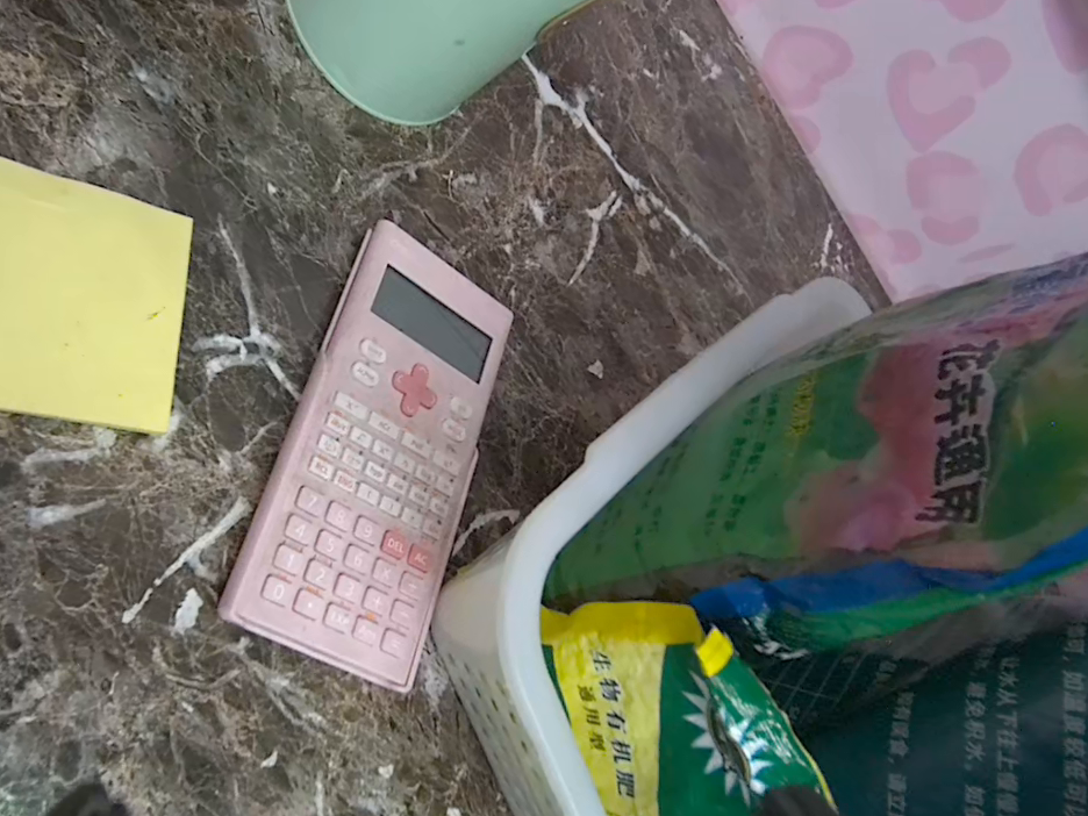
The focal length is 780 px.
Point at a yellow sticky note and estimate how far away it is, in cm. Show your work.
Location: (52, 305)
Edges: (37, 416), (74, 181)
Size in pixels = √((74 - 37)² + (416 - 181)²) = 238 px
Physical size ≈ 7.5 cm
Distance = focal length × physical size / size in pixels = 780 × 7.5 / 238 = 24.6 cm
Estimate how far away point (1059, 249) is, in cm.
55.7
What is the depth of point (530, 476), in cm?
36.9
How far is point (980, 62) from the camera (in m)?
0.51
